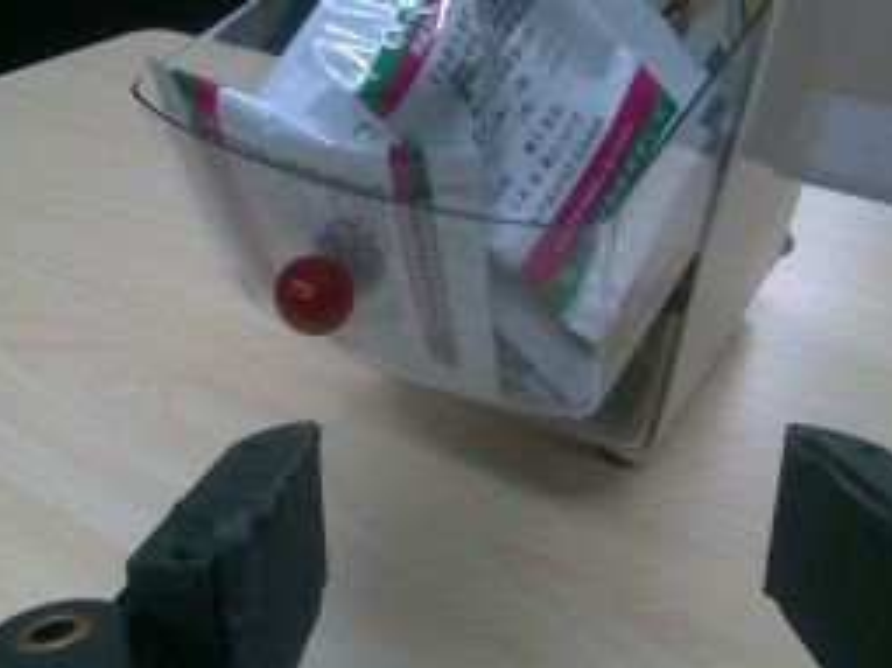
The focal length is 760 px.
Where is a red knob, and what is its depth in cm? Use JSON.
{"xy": [313, 288], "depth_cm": 16.0}
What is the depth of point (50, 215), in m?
0.416
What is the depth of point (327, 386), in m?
0.319
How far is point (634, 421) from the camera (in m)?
0.258
